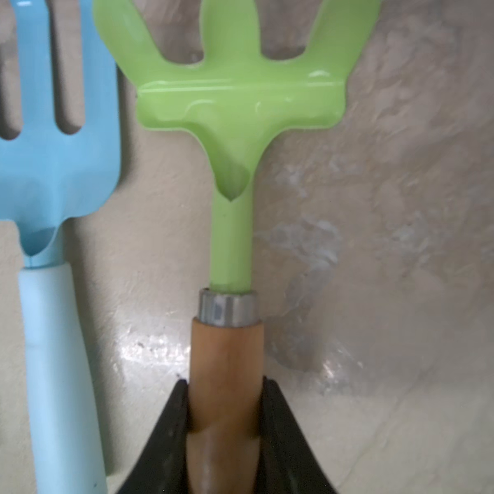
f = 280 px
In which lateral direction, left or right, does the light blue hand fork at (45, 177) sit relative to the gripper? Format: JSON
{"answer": "left"}
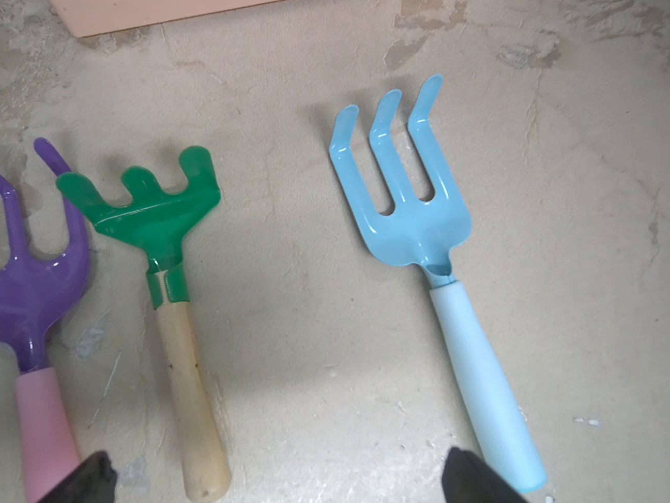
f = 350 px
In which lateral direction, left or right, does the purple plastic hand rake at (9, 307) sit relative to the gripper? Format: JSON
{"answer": "left"}
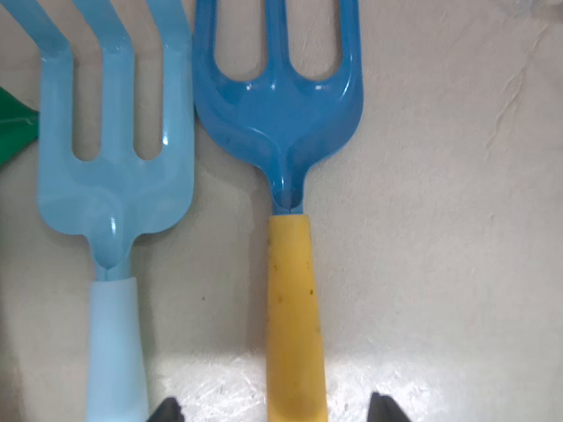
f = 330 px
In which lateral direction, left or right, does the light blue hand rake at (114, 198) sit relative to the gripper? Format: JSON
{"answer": "left"}
